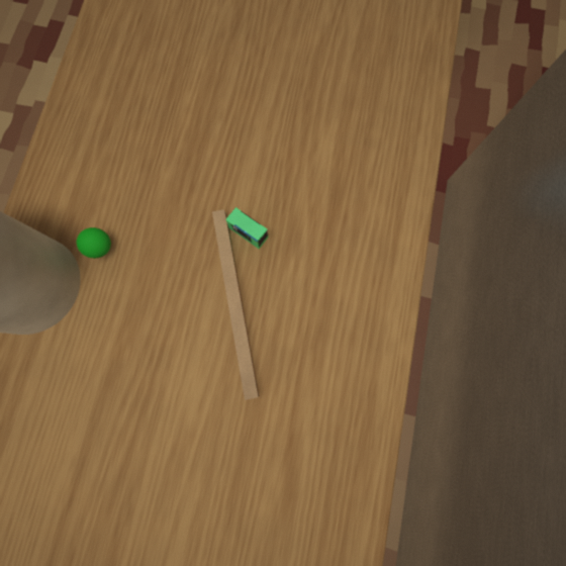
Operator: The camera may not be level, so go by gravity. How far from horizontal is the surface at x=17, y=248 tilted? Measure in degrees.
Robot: approx. 90 degrees
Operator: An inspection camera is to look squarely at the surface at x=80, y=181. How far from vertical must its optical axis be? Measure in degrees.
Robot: approx. 0 degrees
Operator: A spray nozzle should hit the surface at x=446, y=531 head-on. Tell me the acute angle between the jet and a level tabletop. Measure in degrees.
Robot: approx. 0 degrees
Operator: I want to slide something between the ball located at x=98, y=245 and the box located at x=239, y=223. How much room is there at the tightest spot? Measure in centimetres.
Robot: approx. 15 cm
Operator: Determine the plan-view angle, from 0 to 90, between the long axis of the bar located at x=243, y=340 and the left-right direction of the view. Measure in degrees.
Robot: approx. 79 degrees
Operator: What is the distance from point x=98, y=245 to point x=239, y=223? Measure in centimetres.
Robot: approx. 18 cm
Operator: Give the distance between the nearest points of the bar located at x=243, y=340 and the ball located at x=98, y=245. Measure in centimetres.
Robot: approx. 14 cm
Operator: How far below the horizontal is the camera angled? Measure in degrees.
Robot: approx. 78 degrees
